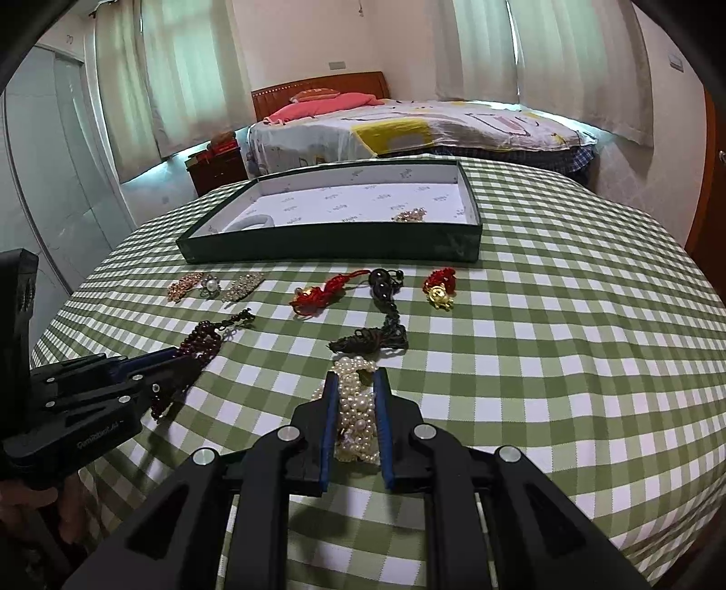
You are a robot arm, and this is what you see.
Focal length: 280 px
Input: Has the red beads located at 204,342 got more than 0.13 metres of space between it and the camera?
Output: yes
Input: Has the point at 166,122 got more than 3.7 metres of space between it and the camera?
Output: no
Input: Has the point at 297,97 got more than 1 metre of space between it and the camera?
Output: yes
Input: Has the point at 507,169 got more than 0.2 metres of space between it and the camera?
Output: yes
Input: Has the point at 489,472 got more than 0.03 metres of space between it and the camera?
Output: yes
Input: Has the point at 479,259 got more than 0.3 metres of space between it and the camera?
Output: no
